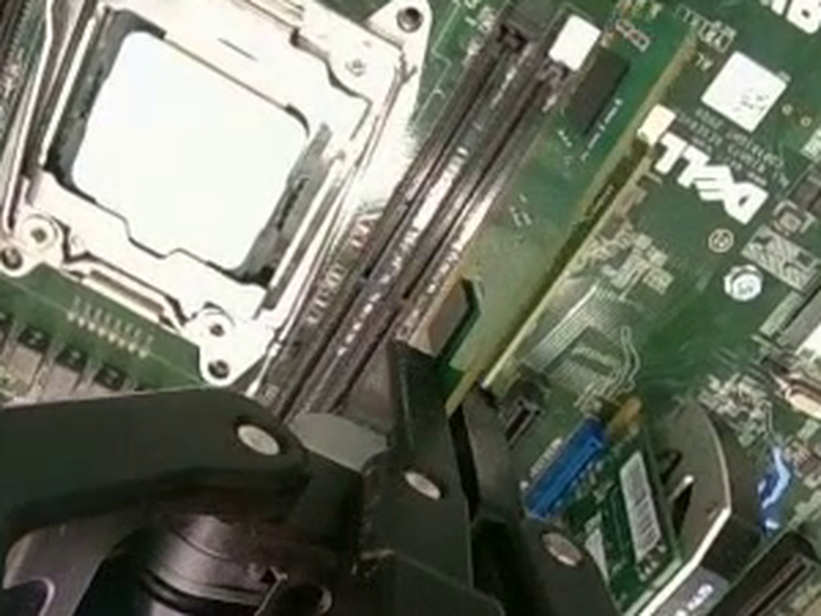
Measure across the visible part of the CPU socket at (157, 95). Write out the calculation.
Actual size: about 7.7 cm
Opposite edges: (45, 35), (363, 207)
Apparent size = sqrt((363 - 45)^2 + (207 - 35)^2) = 362 px
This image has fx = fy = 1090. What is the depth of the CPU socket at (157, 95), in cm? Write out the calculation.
Distance from the camera = focal length * actual size / apparent size = 1090 * 7.7 / 362 = 23.2 cm
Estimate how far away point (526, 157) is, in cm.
23.0
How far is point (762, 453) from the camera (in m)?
0.264
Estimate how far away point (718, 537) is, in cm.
19.9
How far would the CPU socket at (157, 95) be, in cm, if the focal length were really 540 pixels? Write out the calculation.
Distance from the camera = focal length * actual size / apparent size = 540 * 7.7 / 362 = 11.5 cm
